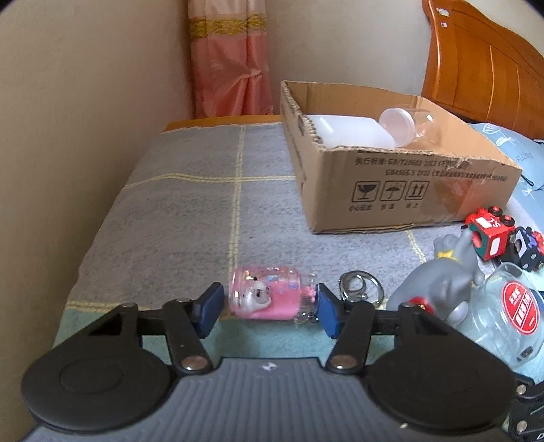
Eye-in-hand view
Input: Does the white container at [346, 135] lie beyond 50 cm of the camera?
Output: no
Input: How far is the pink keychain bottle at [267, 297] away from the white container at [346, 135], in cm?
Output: About 16.5 cm apart.
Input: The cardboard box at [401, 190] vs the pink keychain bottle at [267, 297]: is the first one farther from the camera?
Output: yes
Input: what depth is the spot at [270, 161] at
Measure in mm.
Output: The spot at [270, 161] sits about 287 mm away.
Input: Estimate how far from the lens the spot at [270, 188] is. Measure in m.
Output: 0.249 m from the camera.
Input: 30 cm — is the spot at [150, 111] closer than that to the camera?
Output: no
